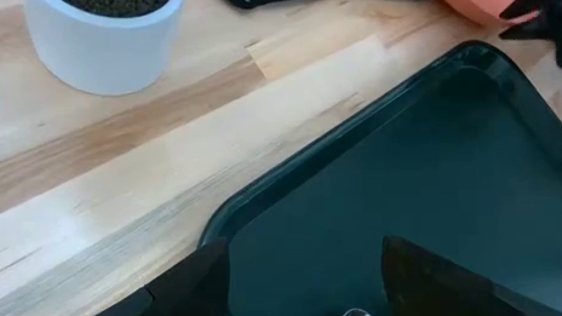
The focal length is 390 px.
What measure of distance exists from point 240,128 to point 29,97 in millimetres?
147

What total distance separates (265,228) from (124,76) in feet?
0.468

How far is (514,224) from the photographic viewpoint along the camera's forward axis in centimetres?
39.9

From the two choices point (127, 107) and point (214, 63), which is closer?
point (127, 107)

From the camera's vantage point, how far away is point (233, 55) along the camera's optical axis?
33.9 cm

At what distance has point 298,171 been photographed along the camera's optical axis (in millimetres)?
301

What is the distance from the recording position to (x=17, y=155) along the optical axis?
23.9 cm

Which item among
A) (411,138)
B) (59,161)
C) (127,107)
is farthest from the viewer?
(411,138)

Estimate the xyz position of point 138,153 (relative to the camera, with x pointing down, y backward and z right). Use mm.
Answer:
(-3, -272, -100)

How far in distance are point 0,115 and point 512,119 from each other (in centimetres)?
50.1

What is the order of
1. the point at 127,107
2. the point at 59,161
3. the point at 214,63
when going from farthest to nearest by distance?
the point at 214,63 → the point at 127,107 → the point at 59,161

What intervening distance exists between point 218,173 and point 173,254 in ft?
0.224

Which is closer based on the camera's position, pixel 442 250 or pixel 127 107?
pixel 127 107

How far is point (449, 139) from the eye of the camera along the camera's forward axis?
40.8 cm

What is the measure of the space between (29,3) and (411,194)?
12.43 inches

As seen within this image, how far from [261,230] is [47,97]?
172 millimetres

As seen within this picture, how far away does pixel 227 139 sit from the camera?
30.5 cm

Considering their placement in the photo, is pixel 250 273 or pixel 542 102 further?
pixel 542 102

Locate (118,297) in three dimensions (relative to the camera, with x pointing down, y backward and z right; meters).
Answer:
(0.085, -0.231, -0.100)

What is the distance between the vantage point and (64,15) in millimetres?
209

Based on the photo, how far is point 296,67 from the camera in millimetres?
363

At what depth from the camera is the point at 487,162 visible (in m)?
0.419

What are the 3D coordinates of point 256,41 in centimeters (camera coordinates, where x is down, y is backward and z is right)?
(-10.2, -35.5, -2.2)
